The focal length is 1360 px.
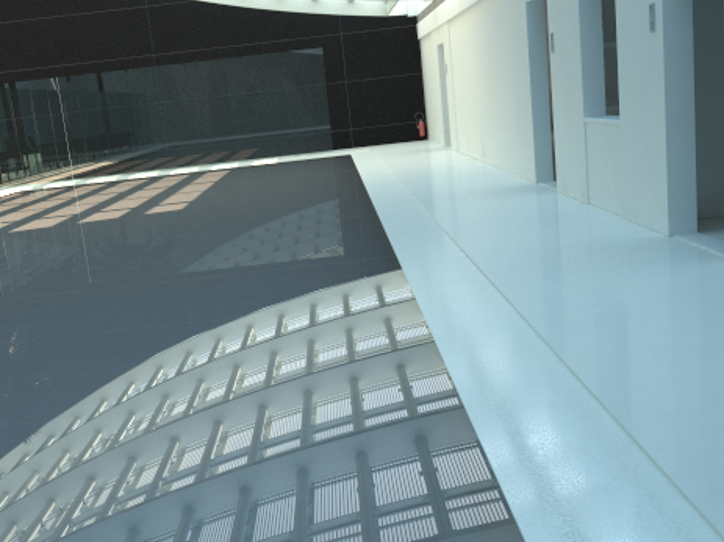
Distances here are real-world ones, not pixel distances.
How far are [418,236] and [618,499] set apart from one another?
9.47m

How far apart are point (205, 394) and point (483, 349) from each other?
156 cm

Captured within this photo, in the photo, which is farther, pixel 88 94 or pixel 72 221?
pixel 88 94

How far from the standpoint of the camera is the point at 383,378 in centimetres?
713

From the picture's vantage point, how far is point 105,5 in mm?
38882

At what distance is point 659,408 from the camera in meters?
5.69

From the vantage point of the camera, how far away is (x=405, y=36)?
39189 mm

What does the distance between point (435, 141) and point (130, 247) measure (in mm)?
21293

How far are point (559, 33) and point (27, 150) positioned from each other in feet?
80.1

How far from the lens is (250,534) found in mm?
4651

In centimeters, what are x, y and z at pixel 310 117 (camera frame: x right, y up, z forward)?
(-138, 395, 3805)

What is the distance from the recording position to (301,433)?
20.0 ft

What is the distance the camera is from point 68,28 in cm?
3891

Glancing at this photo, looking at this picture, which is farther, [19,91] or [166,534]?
[19,91]

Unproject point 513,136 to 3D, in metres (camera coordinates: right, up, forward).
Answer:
(2.25, 1.92, 21.20)

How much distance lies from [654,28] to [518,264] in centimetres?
231

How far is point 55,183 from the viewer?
37.6 metres

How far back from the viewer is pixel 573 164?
15.9 meters

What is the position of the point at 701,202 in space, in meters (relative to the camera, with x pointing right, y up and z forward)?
(3.02, 0.58, 12.57)

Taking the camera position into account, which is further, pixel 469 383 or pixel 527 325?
pixel 527 325

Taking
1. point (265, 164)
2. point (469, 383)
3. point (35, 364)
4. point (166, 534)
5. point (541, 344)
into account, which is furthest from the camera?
point (265, 164)

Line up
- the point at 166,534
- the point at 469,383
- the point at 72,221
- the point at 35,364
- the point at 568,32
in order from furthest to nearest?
1. the point at 72,221
2. the point at 568,32
3. the point at 35,364
4. the point at 469,383
5. the point at 166,534

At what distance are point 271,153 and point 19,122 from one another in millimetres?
6733
